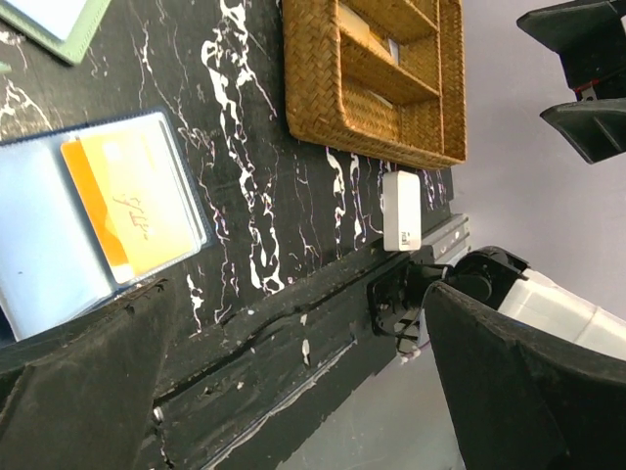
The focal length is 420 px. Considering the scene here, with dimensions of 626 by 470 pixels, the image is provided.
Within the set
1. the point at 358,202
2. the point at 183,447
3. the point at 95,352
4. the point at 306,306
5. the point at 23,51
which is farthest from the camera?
the point at 358,202

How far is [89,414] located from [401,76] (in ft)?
1.545

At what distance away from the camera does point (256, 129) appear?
1.215ft

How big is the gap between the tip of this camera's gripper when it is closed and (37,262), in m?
0.147

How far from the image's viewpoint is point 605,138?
1.122ft

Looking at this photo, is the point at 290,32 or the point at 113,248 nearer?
the point at 113,248

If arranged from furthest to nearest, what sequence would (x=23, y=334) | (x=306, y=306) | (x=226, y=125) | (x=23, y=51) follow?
(x=306, y=306), (x=226, y=125), (x=23, y=51), (x=23, y=334)

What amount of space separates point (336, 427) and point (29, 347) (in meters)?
0.427

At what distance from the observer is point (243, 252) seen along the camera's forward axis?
0.354 meters

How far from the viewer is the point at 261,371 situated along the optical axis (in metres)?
0.373

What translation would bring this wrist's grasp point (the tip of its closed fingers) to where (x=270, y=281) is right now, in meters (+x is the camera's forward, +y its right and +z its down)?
(0.232, -0.033, 0.023)

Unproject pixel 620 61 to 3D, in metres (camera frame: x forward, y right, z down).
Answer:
(0.354, 0.256, -0.145)

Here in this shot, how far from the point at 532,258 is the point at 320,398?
0.524 meters

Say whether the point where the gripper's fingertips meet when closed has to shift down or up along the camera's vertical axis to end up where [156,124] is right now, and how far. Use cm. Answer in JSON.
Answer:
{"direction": "up", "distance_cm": 8.9}

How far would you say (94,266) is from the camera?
0.790 ft

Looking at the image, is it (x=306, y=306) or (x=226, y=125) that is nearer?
(x=226, y=125)

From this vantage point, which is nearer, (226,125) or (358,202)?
(226,125)

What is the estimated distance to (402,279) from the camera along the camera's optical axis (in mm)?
573

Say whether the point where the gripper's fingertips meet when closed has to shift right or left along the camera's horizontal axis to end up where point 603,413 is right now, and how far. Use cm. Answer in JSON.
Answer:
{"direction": "right", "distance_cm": 4.8}

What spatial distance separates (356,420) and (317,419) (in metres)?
0.083

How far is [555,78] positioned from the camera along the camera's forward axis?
2.221 ft

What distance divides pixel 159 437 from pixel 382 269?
13.48 inches

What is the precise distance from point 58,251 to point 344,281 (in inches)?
12.44

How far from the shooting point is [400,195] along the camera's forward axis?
21.69 inches

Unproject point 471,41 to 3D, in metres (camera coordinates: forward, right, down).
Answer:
(0.735, 0.275, -0.335)

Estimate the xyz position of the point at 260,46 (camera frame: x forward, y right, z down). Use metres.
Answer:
(0.375, -0.047, -0.167)

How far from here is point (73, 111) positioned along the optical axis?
246 mm
